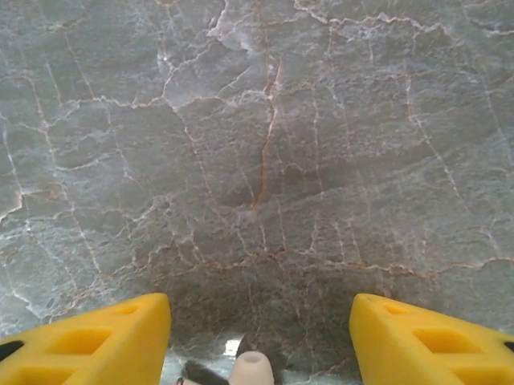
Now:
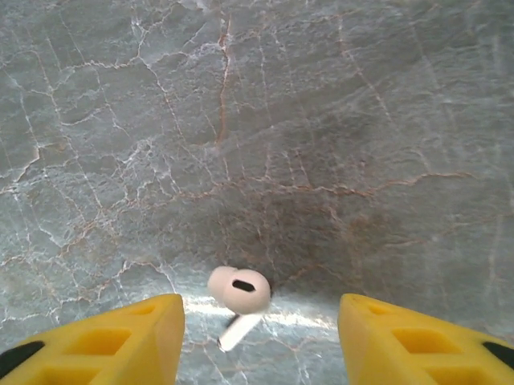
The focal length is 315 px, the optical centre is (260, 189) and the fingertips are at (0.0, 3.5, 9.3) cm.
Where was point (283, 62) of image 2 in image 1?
[340, 120]
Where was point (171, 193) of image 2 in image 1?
[192, 262]
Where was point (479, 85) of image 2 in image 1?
out of view
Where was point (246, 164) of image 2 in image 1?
[287, 233]
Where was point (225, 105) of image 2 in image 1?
[267, 163]
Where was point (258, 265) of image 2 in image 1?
[294, 351]
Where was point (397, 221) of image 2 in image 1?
[460, 309]
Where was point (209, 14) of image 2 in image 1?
[255, 57]
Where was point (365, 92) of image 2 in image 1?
[432, 163]
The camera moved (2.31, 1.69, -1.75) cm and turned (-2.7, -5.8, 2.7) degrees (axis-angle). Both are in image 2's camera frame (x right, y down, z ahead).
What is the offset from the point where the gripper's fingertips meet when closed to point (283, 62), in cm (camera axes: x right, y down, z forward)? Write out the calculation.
Match in image 1: (340, 120)
Lens distortion: small
With the camera's turn undone = (340, 120) rotated by (2.7, 5.8, -2.7) degrees = (372, 97)
Parallax in x = 372 - 283 = 89 px
Pixels from centre = 372 - 260 = 112 px
Depth = (focal length * move right - pixels from centre * move ahead) / parallax = (315 * 2.31 - 112 * (-1.75)) / 89 = (727.65 - (-196)) / 89 = 923.65 / 89 = 10.4 cm
Right of the camera = (x - centre x) * depth / focal length = (283 - 260) * 10.4 / 315 = 0.8 cm
Down from the camera = (y - centre y) * depth / focal length = (62 - 189) * 10.4 / 315 = -4.2 cm
Offset = (right, down, depth) - fingertips = (0.8, -4.2, 10.4) - (0.0, 3.5, 9.3) = (0.8, -7.7, 1.1) cm
Between the fingers? no
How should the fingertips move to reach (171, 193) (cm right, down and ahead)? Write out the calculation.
Match in image 1: (192, 262)
Lens distortion: small
With the camera's turn undone = (192, 262) rotated by (2.7, 5.8, -2.7) degrees = (228, 248)
Parallax in x = 228 - 171 = 57 px
Pixels from centre = 228 - 260 = -32 px
Depth = (focal length * move right - pixels from centre * move ahead) / parallax = (315 * 2.31 - (-32) * (-1.75)) / 57 = (727.65 - 56) / 57 = 671.65 / 57 = 11.8 cm
Right of the camera = (x - centre x) * depth / focal length = (171 - 260) * 11.8 / 315 = -3.3 cm
Down from the camera = (y - centre y) * depth / focal length = (193 - 189) * 11.8 / 315 = 0.1 cm
Offset = (right, down, depth) - fingertips = (-3.3, 0.1, 11.8) - (0.0, 3.5, 9.3) = (-3.3, -3.4, 2.5) cm
Between the fingers? no
